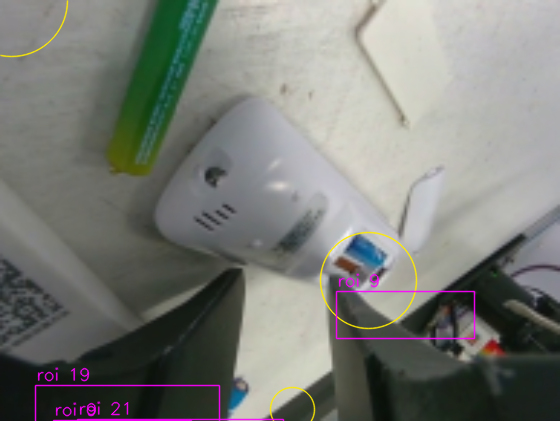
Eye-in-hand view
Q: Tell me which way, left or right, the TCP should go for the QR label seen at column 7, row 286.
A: Left.
